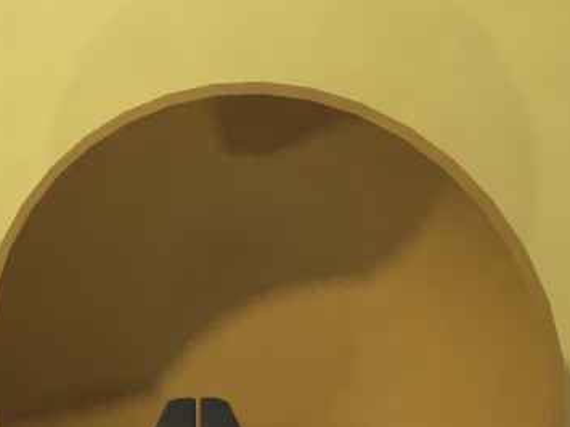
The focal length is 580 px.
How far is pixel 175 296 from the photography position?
7.04 inches

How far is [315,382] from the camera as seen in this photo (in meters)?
0.18

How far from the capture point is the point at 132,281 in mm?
176

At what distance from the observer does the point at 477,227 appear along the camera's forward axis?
0.14 metres

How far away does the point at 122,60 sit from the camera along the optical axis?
18.1 cm

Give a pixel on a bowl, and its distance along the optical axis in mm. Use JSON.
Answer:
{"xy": [275, 315], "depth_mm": 178}
